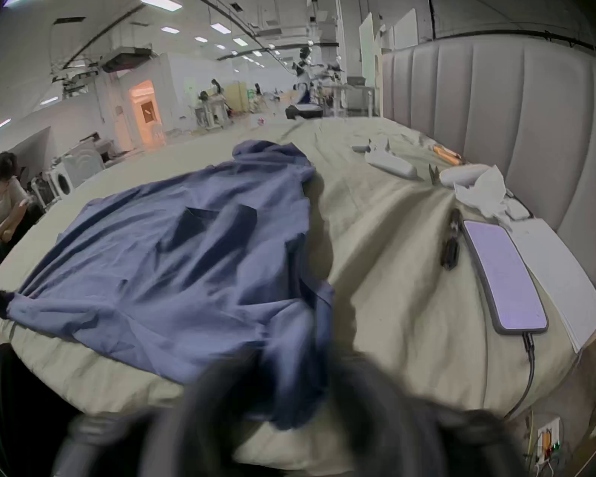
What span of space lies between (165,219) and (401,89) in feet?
2.96

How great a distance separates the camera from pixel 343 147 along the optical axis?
0.49 meters

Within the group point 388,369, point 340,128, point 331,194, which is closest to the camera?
point 388,369

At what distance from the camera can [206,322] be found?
0.13 metres

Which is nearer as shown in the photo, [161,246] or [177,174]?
[161,246]

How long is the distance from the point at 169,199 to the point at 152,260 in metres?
0.19

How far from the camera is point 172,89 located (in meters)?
4.88

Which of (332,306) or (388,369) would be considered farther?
(332,306)

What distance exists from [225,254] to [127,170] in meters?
0.88

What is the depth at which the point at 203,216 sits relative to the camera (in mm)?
261

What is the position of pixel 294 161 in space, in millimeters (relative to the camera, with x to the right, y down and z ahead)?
(-7, -147, 391)

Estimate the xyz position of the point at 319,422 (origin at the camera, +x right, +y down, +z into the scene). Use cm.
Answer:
(1.3, 10.3, 9.0)

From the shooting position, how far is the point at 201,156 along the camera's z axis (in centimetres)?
57.7

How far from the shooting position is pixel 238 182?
32.6 centimetres

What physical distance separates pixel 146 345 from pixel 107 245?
0.799 ft

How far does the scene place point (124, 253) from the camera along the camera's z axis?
0.23 m

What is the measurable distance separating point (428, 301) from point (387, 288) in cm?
3.9

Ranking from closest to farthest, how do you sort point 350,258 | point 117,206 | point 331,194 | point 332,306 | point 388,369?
point 388,369 → point 332,306 → point 350,258 → point 331,194 → point 117,206

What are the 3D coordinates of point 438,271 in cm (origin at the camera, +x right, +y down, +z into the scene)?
(13.6, 2.9, 17.8)

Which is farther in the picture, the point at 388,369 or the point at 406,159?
the point at 406,159

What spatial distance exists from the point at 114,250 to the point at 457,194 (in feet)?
1.72

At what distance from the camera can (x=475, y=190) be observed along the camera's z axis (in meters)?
0.25

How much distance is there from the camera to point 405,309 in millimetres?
150
